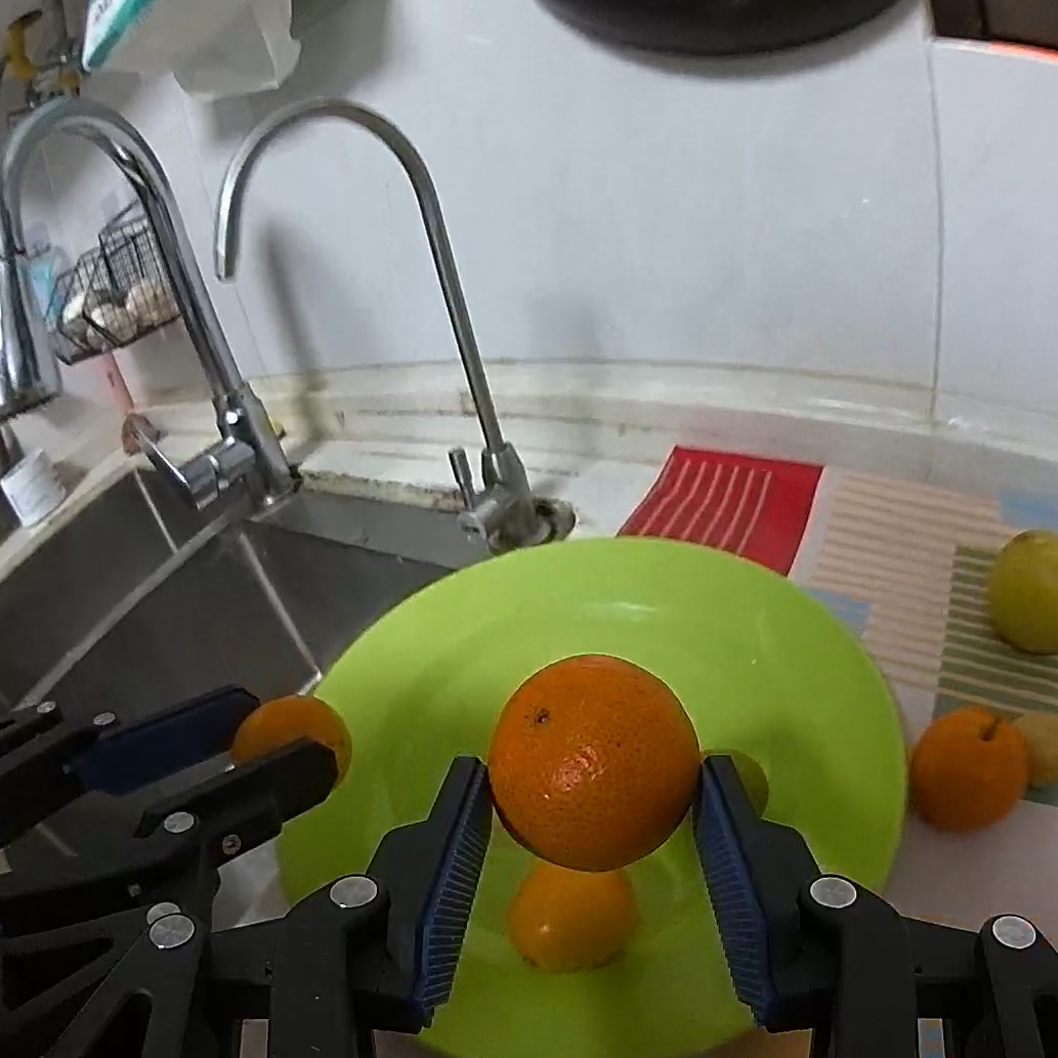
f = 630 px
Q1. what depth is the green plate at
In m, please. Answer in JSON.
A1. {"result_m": 0.223}

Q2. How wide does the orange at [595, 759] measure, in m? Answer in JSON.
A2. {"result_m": 0.038}

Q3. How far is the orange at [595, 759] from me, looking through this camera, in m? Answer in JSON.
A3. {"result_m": 0.103}

